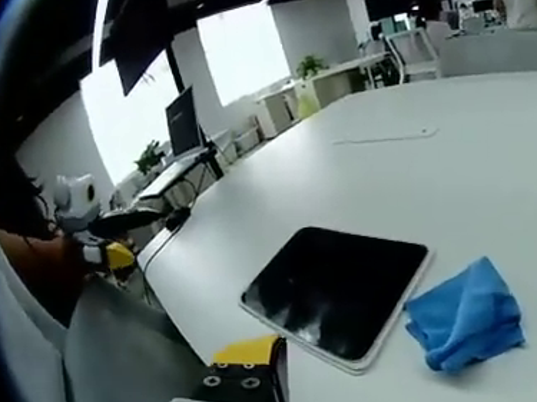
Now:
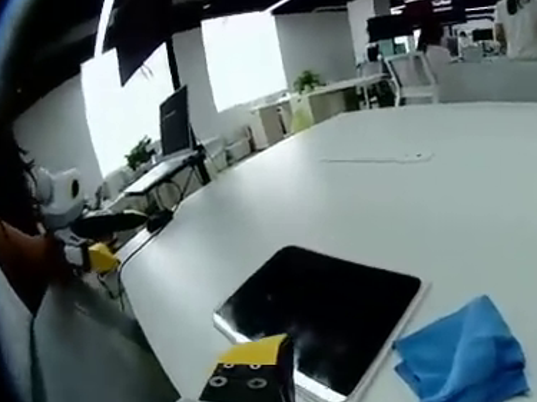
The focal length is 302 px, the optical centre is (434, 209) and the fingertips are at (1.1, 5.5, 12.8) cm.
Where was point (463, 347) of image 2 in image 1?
[465, 303]
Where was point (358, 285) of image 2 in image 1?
[372, 257]
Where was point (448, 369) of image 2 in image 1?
[452, 324]
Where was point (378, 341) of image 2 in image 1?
[390, 305]
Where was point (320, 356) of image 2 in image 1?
[338, 323]
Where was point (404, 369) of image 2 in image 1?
[414, 327]
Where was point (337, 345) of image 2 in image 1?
[353, 312]
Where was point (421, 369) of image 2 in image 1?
[429, 326]
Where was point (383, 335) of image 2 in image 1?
[393, 300]
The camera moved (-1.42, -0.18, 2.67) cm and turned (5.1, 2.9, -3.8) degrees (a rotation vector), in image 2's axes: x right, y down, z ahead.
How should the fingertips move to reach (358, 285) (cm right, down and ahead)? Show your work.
Match in image 1: (372, 257)
Lens distortion: small
Without the rotation = (372, 257) rotated by (-5.1, -2.9, 3.8) degrees = (351, 281)
Disparity in x = 351 - 358 = -7 px, too small to triangulate
Depth by eye ~ 30.8 cm
Right of the camera ~ -8.1 cm
Down from the camera ~ 8.1 cm
Offset = (right, down, depth) - fingertips = (-8.1, 8.1, 30.8) - (1.1, 5.5, 12.8) = (-9.2, 2.6, 18.0) cm
Would the fingertips close on that exact spot? no
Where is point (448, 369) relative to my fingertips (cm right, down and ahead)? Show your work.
Match in image 1: (452, 324)
Lens distortion: significant, but it mostly cancels in the depth
Without the rotation = (452, 324) rotated by (-5.1, -2.9, 3.8) degrees = (428, 356)
Disparity in x = 428 - 448 = -20 px
Pixels from centre = 428 - 434 = -6 px
Depth = (focal length * move right - pixels from centre * move ahead) / disparity = (302 * (-1.42) - (-6) * 2.67) / (-20) = (-428.84 - (-16.02)) / (-20) = -412.82 / (-20) = 20.6 cm
Right of the camera ~ 1.1 cm
Down from the camera ~ 12.2 cm
Offset = (right, down, depth) - fingertips = (1.1, 12.2, 20.6) - (1.1, 5.5, 12.8) = (0.0, 6.7, 7.8) cm
Would the fingertips close on that exact spot? no
